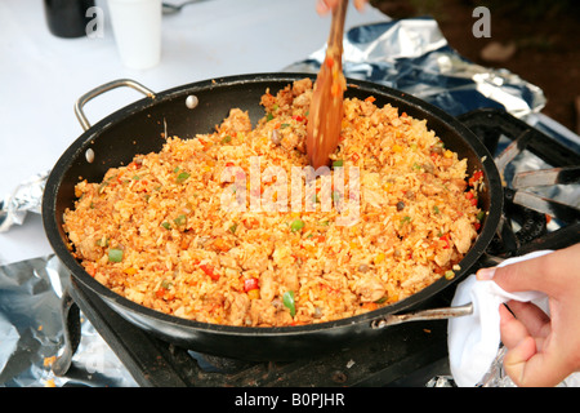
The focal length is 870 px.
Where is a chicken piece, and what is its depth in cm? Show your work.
Pixel: (463, 235)
Endpoints: (462, 218), (463, 253)
Span in pixels = sqrt((463 - 462)**2 + (253 - 218)**2) = 35 px
Real span ~ 2.9 cm
Depth = focal length * real span / span in pixels = 870 * 2.9 / 35 = 72.1 cm
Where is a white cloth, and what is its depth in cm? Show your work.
Pixel: (481, 325)
Endpoints: (455, 382), (516, 257)
Span in pixels = sqrt((516 - 455)**2 + (382 - 257)**2) = 139 px
Real span ~ 10.7 cm
Depth = focal length * real span / span in pixels = 870 * 10.7 / 139 = 67.0 cm
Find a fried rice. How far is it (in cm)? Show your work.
Pixel: (280, 238)
Endpoints: (71, 238), (477, 195)
Span in pixels = sqrt((477 - 71)**2 + (238 - 195)**2) = 408 px
Real span ~ 35.9 cm
Depth = focal length * real span / span in pixels = 870 * 35.9 / 408 = 76.6 cm
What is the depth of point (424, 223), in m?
0.758
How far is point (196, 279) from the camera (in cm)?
71.7
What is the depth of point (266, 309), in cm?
69.1
